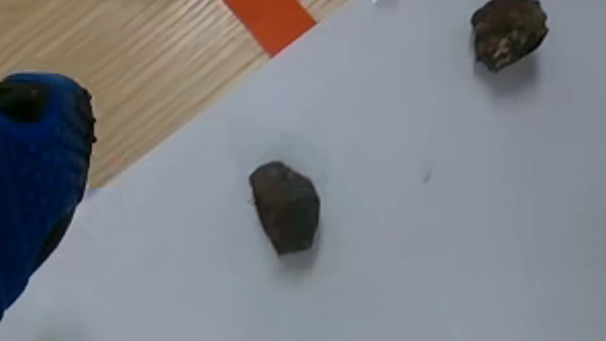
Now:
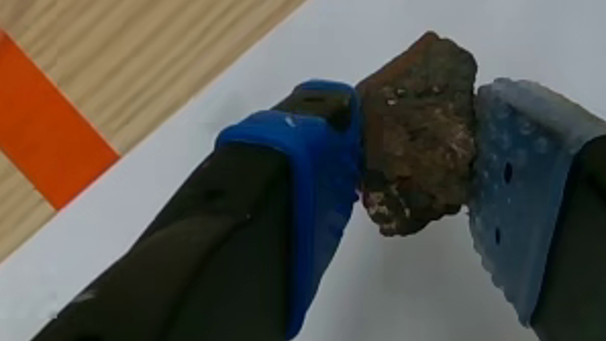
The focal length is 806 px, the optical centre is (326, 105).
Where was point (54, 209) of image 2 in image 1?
[269, 56]
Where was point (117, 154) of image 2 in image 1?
[314, 21]
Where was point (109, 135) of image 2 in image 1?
[310, 10]
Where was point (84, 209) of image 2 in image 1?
[290, 57]
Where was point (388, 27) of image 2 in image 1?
out of view
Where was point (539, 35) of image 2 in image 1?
out of view
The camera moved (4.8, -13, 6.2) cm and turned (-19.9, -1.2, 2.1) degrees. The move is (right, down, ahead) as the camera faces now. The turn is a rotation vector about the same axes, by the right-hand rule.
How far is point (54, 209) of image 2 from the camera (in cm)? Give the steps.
Same point in image 1: (269, 56)
Lens distortion: small
Without the rotation = (269, 56) rotated by (19.9, 1.2, -2.1) degrees = (275, -241)
Parallax in y = -241 − 209 = -450 px
Pixels from centre = -241 − 105 = -346 px
Depth = (focal length × move down − pixels from centre × move ahead) ÷ parallax = (806 × (-13) − (-346) × 6.2) ÷ (-450) = (-10478 − (-2145.2)) ÷ (-450) = -8332.8 ÷ (-450) = 18.5 cm
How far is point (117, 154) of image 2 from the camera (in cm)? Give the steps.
Same point in image 1: (314, 21)
Lens distortion: small
Without the rotation = (314, 21) rotated by (19.9, 1.2, -2.1) degrees = (322, -285)
Parallax in y = -285 − 154 = -439 px
Pixels from centre = -285 − 105 = -390 px
Depth = (focal length × move down − pixels from centre × move ahead) ÷ parallax = (806 × (-13) − (-390) × 6.2) ÷ (-439) = (-10478 − (-2418)) ÷ (-439) = -8060 ÷ (-439) = 18.4 cm
